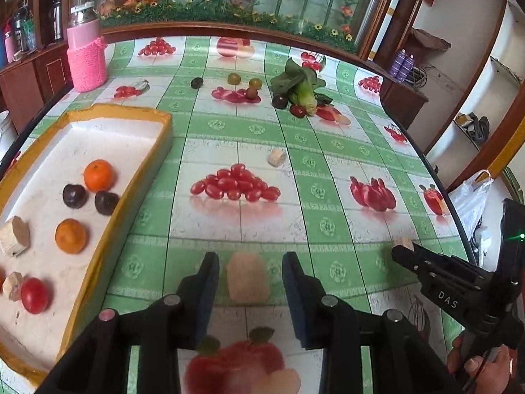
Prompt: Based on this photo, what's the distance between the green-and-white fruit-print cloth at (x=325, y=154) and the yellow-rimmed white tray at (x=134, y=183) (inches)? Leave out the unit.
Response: 10.1

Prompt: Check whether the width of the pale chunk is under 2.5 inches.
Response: Yep

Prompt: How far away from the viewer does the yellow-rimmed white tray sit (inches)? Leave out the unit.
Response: 6.5

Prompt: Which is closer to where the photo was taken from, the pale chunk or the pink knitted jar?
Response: pale chunk

